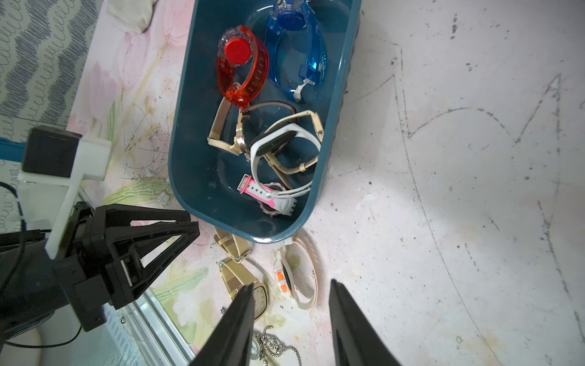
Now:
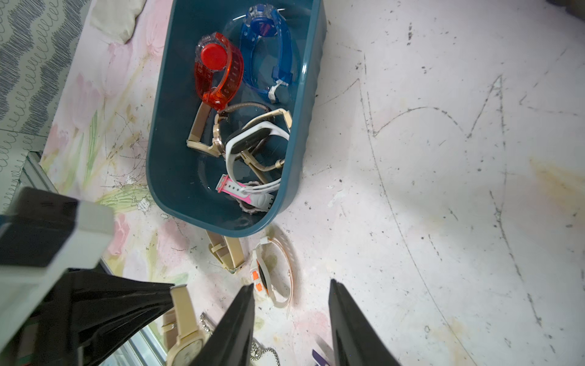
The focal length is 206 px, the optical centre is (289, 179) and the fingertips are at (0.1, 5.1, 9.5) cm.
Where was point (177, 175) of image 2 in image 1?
[199, 172]
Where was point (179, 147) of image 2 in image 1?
[200, 144]
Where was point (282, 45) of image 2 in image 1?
[311, 42]
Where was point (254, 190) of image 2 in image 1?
[279, 195]
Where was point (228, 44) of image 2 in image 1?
[253, 39]
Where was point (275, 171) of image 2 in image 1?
[299, 174]
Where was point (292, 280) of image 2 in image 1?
[316, 282]
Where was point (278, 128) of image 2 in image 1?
[305, 131]
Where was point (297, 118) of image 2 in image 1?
[330, 127]
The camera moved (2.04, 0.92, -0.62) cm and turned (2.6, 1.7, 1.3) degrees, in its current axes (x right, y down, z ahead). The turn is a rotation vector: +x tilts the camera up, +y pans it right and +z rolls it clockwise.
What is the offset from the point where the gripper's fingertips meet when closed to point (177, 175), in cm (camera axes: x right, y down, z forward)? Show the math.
Same point in image 1: (199, 172)
Lens distortion: small
Corrected for the turn = (199, 172) rotated by (-2.6, -1.7, -1.3) degrees = (192, 183)
Disparity in x = 192 - 177 = 15 px
Pixels from centre = 192 - 289 = -97 px
Depth = (focal length * move right - pixels from centre * move ahead) / disparity = (206 * 2.04 - (-97) * (-0.62)) / 15 = (420.24 - 60.14) / 15 = 360.1 / 15 = 24.0 cm
Right of the camera = (x - centre x) * depth / focal length = (177 - 289) * 24.0 / 206 = -13.0 cm
Down from the camera = (y - centre y) * depth / focal length = (175 - 179) * 24.0 / 206 = -0.5 cm
From the fingertips = (right, down, depth) - fingertips = (-13.0, -0.5, 24.0) - (0.1, 5.1, 9.5) = (-13.1, -5.6, 14.5) cm
Would the fingertips close on that exact spot? no
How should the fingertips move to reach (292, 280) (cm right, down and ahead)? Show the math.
Same point in image 1: (316, 282)
Lens distortion: small
Corrected for the turn = (316, 282) rotated by (-2.6, -1.7, -1.3) degrees = (313, 293)
Disparity in x = 313 - 292 = 21 px
Pixels from centre = 313 - 289 = 24 px
Depth = (focal length * move right - pixels from centre * move ahead) / disparity = (206 * 2.04 - 24 * (-0.62)) / 21 = (420.24 - (-14.88)) / 21 = 435.12 / 21 = 20.7 cm
Right of the camera ≈ 0.3 cm
Down from the camera ≈ 9.5 cm
From the fingertips = (right, down, depth) - fingertips = (0.3, 9.5, 20.7) - (0.1, 5.1, 9.5) = (0.2, 4.4, 11.2) cm
Would the fingertips close on that exact spot? no
